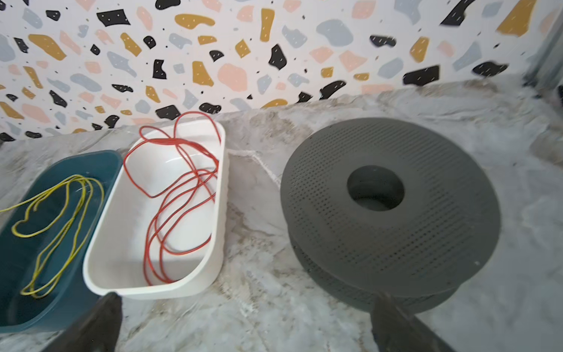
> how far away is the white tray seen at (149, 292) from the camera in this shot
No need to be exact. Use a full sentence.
From the lens, the white tray seen at (149, 292) is about 244 mm away.
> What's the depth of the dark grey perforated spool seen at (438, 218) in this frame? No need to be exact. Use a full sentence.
The distance between the lens and the dark grey perforated spool seen at (438, 218) is 255 mm.
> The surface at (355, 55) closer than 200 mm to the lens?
No
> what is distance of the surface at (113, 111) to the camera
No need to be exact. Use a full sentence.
From the lens, the surface at (113, 111) is about 527 mm away.
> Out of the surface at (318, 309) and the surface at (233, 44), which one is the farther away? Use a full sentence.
Of the surface at (318, 309) and the surface at (233, 44), the more remote from the camera is the surface at (233, 44).
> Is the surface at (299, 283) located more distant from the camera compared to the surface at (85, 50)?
No
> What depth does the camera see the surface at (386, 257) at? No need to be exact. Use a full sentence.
In this image, the depth of the surface at (386, 257) is roughly 241 mm.
